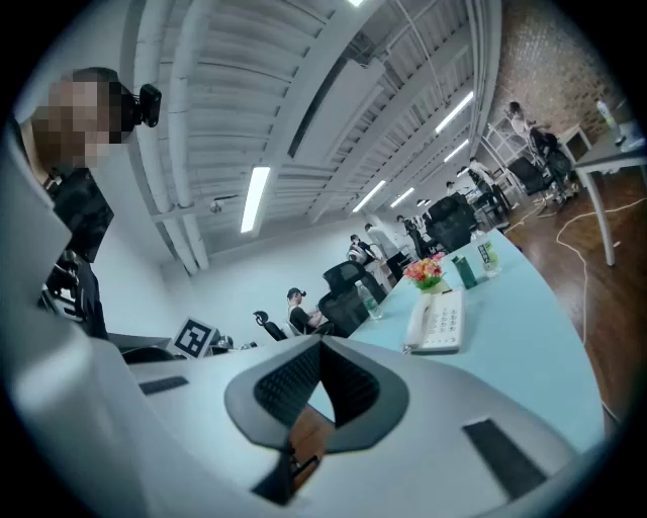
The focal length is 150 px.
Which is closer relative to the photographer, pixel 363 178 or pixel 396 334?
pixel 396 334

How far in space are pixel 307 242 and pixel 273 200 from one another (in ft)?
4.505

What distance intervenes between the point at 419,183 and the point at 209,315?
22.304ft

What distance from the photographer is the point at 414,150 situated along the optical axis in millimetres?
3324

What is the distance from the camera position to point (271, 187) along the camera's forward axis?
220.6cm

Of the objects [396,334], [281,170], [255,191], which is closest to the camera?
[396,334]

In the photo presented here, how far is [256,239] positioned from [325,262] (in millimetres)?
1775

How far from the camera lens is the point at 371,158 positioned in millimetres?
3463

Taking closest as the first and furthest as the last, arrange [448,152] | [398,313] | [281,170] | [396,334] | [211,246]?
[396,334], [398,313], [281,170], [211,246], [448,152]

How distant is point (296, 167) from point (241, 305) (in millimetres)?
2798

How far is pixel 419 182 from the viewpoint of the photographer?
4446 mm

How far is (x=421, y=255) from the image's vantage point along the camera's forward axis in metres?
2.205

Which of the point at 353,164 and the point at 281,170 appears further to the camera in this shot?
the point at 353,164

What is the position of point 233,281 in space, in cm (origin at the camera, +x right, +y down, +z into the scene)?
(-180.0, 47.6, 276.5)

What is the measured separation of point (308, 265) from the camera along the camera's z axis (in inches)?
143.96

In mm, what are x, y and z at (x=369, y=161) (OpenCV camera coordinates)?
(1203, -2531, 3538)

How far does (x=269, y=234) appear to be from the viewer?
11.789 ft

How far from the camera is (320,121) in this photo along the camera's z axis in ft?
5.003

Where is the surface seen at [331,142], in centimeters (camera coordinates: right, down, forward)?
(10.9, -169.4, 192.7)

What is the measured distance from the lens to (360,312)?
0.887 meters

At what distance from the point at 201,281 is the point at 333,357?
3.390 metres

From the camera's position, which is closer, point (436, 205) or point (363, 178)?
point (436, 205)

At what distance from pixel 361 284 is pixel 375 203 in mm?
5179
